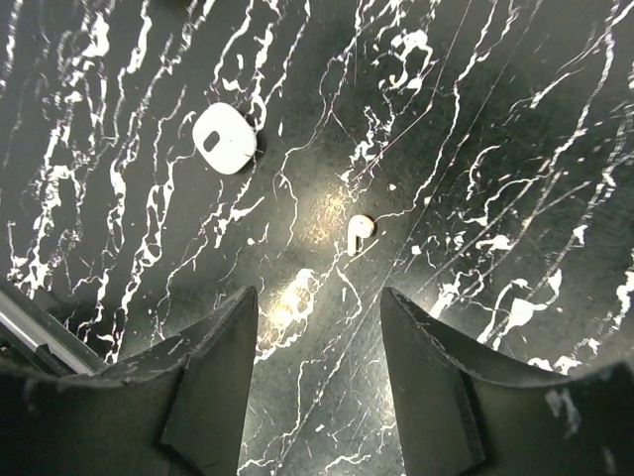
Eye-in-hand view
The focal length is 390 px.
Guess how far pixel 515,73 is from the lens. Use cm. Just the number. 25.1
What depth does the camera see pixel 400,99 at? Use cm. Just the number. 27.7
Distance between pixel 599,224 and pixel 99,38 please
Use cm. Just the number. 45.3
Estimate how far from the lens pixel 99,38 is. Use cm. Just the number. 37.4
distance camera pixel 231,177
Use cm. Just the number. 33.1
Quick one: depth of pixel 616,308? Use cm. Just the number. 23.9
How far does the camera sit from pixel 599,224? Use cm. Just the number. 23.9
Guess how far pixel 178,82 is from the lens. Use cm. Just the number. 34.4
